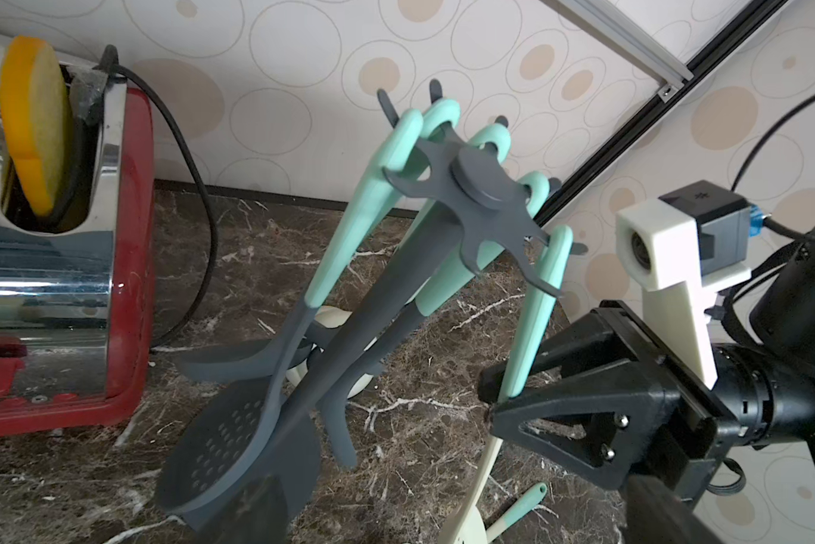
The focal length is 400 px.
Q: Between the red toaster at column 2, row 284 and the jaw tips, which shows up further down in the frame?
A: The jaw tips.
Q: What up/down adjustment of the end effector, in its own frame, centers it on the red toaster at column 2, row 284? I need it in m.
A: Down by 0.027 m.
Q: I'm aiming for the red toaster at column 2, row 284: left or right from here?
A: Left.
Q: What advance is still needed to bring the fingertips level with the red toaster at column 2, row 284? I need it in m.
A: 0.146 m.
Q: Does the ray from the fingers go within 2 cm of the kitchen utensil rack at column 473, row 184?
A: No.
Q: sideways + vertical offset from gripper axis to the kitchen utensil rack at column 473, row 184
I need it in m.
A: Right by 0.009 m, up by 0.042 m.
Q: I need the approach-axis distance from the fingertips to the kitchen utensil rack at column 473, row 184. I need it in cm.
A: 10.3 cm.
